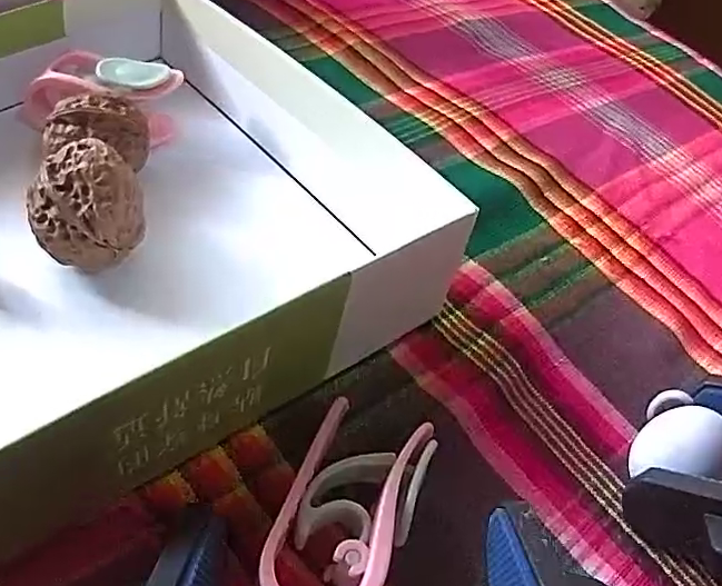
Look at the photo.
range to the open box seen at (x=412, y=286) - 149 mm
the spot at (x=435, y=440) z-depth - 147 mm
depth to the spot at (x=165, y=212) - 180 mm
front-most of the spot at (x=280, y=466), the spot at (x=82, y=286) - the spot at (x=280, y=466)
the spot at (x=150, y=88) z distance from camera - 185 mm
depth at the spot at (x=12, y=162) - 184 mm
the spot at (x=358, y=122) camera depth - 164 mm
